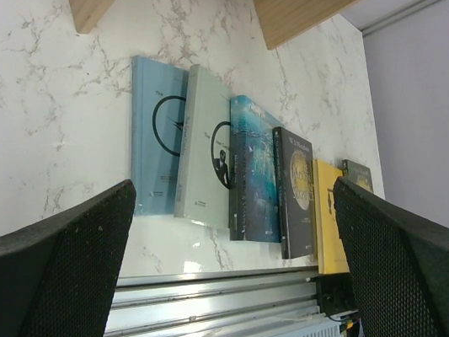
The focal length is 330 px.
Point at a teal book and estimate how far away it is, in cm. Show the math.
Pixel: (159, 84)
Edge pixels: (158, 214), (160, 63)
Span in pixels = √((160 - 158)² + (214 - 63)²) = 151 px
Actual span ≈ 21.1 cm
Depth = focal length · actual span / span in pixels = 330 · 21.1 / 151 = 46.1 cm
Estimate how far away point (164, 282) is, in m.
0.422
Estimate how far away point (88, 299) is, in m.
0.104
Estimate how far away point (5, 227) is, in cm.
31.9
